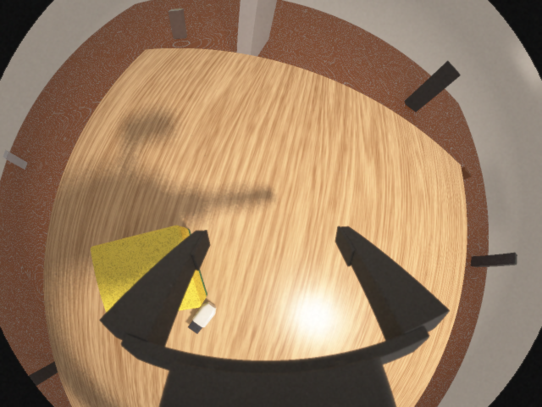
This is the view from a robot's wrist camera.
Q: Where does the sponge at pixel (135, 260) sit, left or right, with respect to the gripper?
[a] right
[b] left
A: b
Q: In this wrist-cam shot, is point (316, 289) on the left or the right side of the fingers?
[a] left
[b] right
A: b
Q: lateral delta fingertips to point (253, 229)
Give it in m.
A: left 0.018 metres
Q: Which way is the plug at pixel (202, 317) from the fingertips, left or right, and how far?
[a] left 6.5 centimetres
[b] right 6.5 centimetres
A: a
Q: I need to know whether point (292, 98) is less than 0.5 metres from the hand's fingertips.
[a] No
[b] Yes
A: b
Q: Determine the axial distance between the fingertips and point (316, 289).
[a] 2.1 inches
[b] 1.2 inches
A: b
